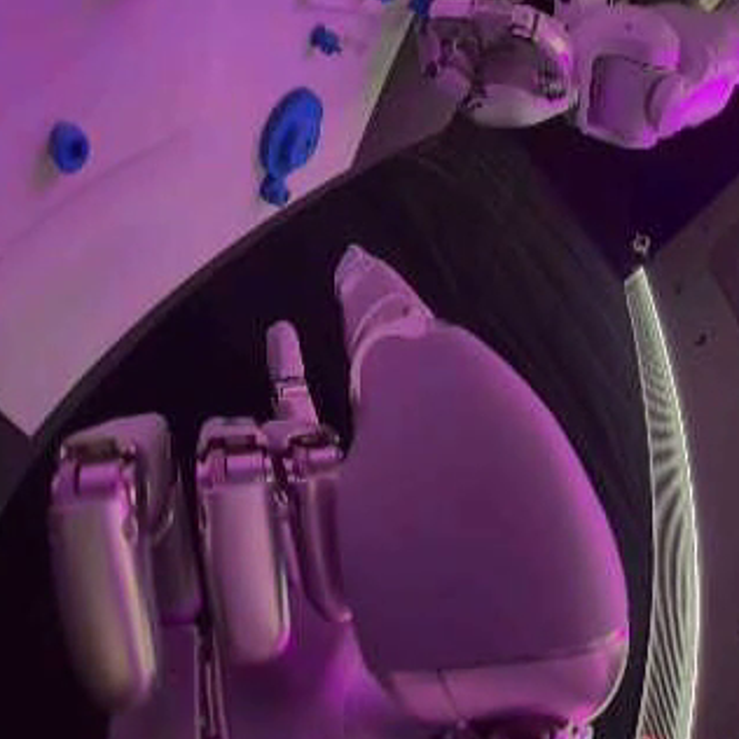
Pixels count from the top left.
(1) From where this photo was taken, how far away is point x=155, y=286? Tell me briefly.
Solution: Around 19.3 centimetres.
(2) Let me know the depth of point x=333, y=68. Tell me briefly.
Solution: It's roughly 20.8 centimetres from the lens.
(3) How far is point x=618, y=256 from where the picture was taken? Tell me briefly.
Solution: I'd say 203.3 centimetres.
(4) Which is more close to camera, point x=237, y=162 or point x=358, y=150? Tell me briefly.
Solution: Point x=237, y=162 is closer.
(5) How far away does point x=188, y=111 sit from the point where this was shot? Tell me briefly.
Solution: It's about 12.6 centimetres away.
(6) camera to point x=134, y=251 distance pls
Tell me briefly.
Solution: That's 15.4 centimetres.
